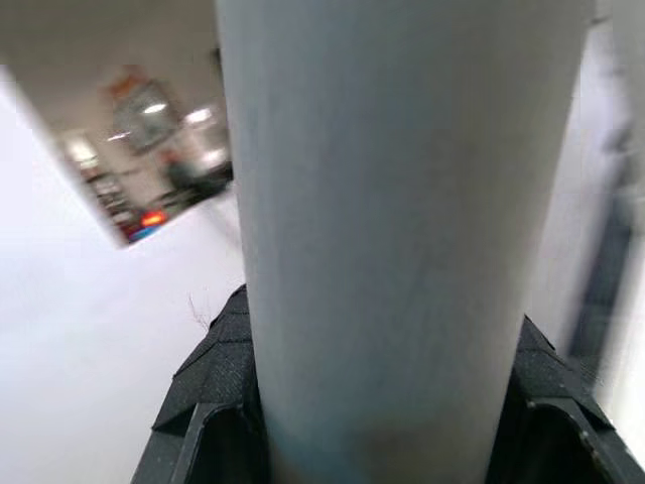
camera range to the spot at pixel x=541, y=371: 65 mm.
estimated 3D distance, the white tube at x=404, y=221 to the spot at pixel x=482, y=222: 10 mm.
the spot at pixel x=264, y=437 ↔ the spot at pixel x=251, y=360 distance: 12 mm.
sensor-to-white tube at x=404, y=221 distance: 48 mm.
